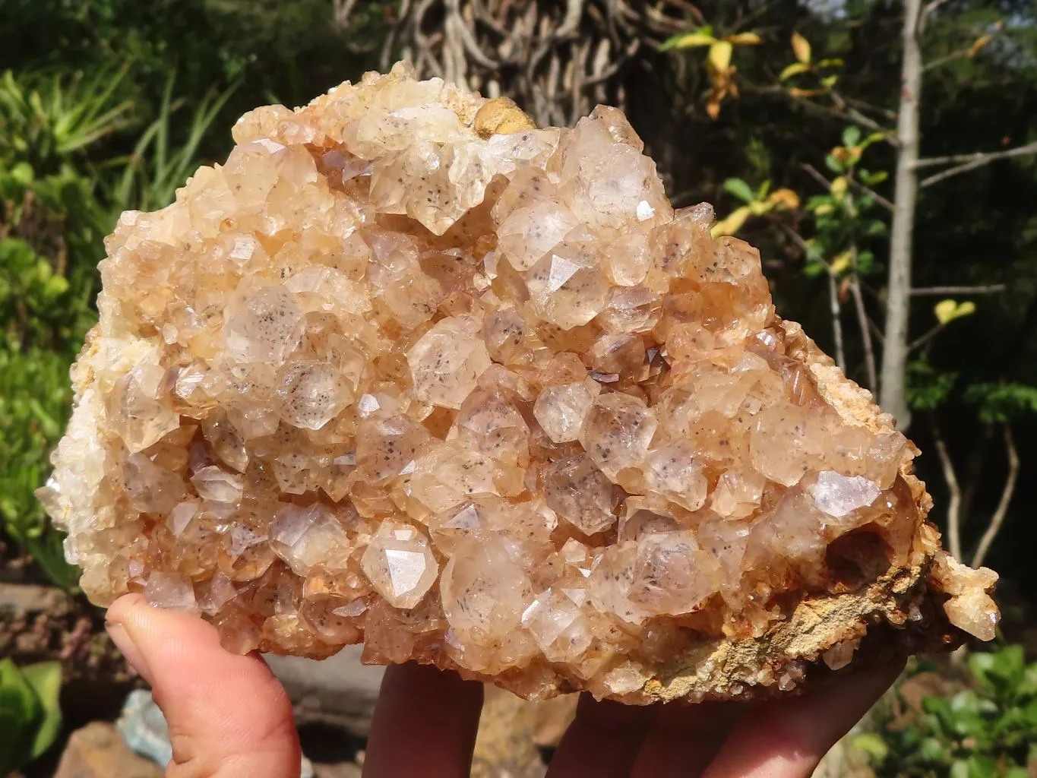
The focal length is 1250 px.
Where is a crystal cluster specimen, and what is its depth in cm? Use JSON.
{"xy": [482, 422], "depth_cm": 20.7}
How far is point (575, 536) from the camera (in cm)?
20.8
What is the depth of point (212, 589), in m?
0.219
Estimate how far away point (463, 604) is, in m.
0.203
